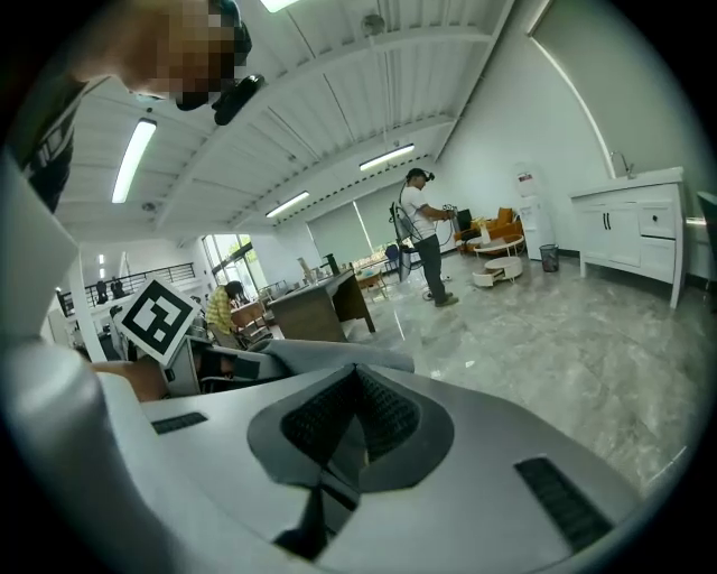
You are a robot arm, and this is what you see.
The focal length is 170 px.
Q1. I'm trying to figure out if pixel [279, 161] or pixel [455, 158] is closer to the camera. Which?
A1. Pixel [279, 161], by the look of it.

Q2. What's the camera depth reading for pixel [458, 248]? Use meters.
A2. 3.72 m, roughly.

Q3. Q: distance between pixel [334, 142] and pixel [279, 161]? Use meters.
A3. approx 1.03 m

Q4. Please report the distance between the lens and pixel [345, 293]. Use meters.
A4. Close to 1.78 m.

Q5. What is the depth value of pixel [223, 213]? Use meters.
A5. I'd estimate 3.08 m.

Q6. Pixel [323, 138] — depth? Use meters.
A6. Roughly 2.30 m from the viewpoint.

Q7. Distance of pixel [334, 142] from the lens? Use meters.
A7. Close to 2.51 m.

